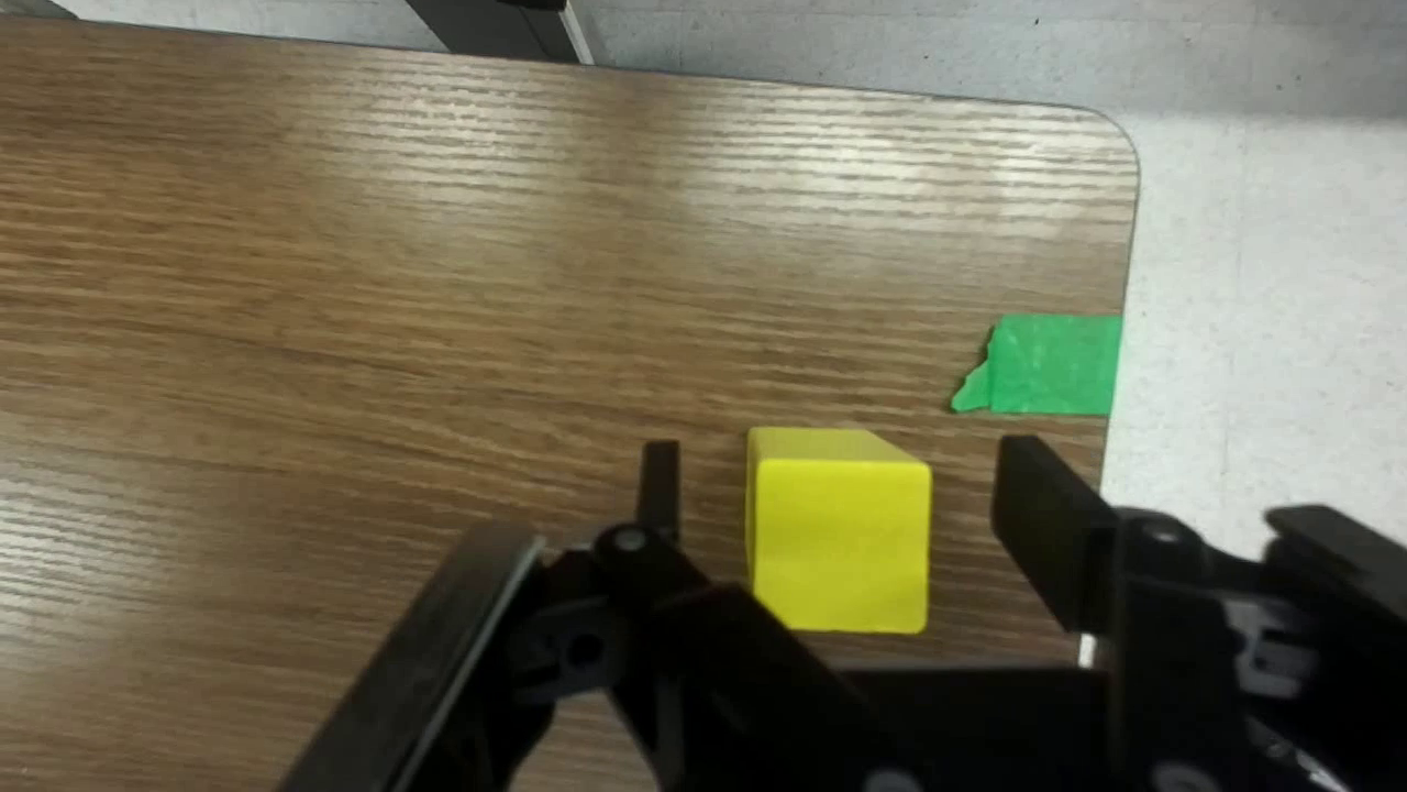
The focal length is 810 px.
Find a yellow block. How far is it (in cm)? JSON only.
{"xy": [842, 546], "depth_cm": 15.2}
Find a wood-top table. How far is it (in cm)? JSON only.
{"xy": [439, 274], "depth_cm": 20.5}
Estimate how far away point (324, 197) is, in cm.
20.4
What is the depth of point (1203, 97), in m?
0.851
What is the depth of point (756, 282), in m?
0.202
